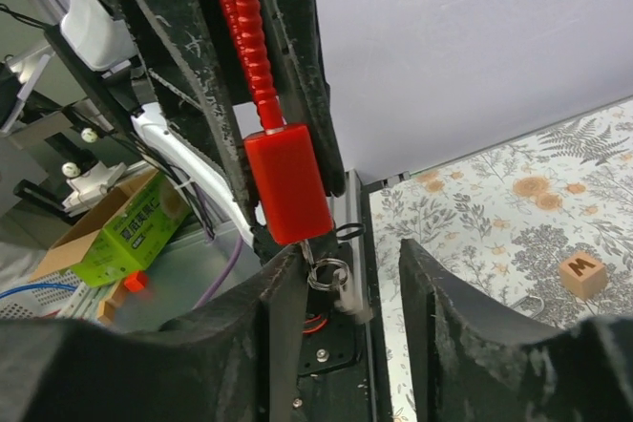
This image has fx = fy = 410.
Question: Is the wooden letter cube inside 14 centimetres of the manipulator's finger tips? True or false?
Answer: false

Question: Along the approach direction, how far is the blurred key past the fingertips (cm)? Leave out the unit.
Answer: 14.0

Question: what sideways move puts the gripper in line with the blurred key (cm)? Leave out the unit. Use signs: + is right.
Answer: 0.1

